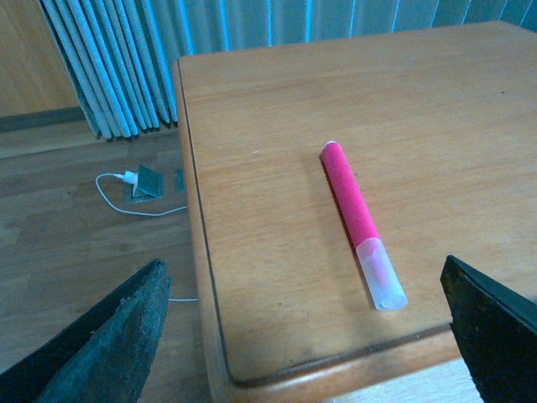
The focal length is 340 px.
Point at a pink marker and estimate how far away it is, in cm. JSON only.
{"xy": [361, 222], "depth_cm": 19.7}
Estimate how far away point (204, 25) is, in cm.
109.3
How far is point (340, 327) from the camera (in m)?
0.165
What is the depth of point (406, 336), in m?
0.161
